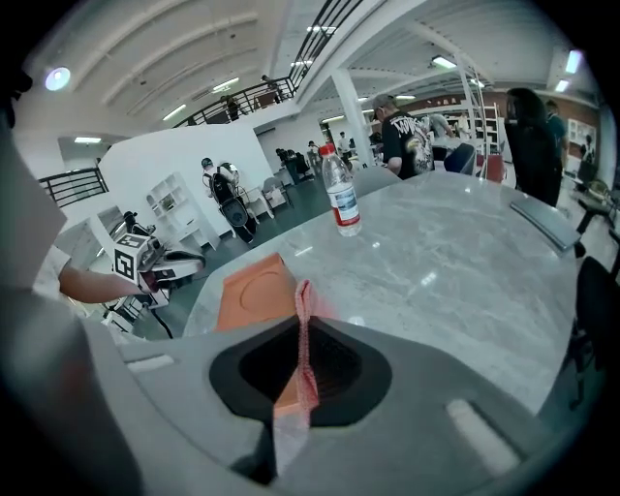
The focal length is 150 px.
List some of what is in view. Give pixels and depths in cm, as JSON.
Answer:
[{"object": "cloth", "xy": [302, 319], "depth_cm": 10.0}, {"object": "box", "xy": [255, 290], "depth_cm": 24.0}]

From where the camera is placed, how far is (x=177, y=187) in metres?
2.417

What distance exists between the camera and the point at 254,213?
10.327ft

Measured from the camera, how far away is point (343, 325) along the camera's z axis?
90mm

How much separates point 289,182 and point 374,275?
4.989m

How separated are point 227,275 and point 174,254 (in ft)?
0.685

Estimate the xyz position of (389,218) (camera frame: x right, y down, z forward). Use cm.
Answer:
(23.6, -7.3, 38.0)

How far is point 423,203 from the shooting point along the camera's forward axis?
1.223 feet

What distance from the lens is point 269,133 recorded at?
386.4 centimetres

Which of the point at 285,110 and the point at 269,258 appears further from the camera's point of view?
the point at 285,110

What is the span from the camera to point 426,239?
269mm

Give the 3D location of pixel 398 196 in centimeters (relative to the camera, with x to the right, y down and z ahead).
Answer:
(33.1, -17.3, 46.4)

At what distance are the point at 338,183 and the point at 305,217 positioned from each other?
226.1cm

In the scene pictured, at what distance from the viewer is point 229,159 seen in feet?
8.690

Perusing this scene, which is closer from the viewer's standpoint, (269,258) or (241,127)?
(269,258)

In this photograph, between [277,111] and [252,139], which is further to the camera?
[277,111]

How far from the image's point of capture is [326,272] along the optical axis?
0.309 metres

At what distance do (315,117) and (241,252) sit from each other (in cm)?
472.3
